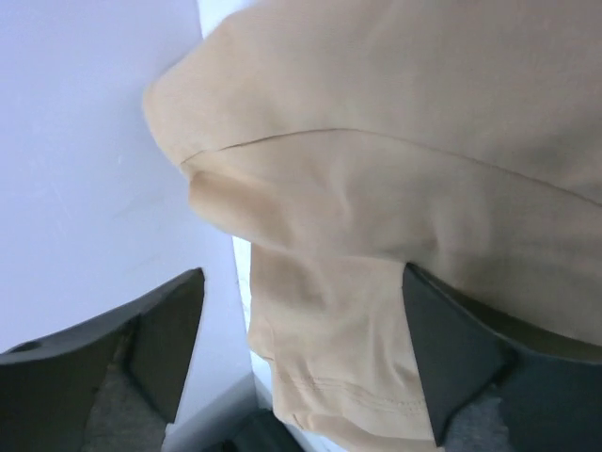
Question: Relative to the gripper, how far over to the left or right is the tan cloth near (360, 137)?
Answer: Right by 2.1 centimetres.

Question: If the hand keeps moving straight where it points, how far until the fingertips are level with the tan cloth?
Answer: Around 2.9 centimetres.

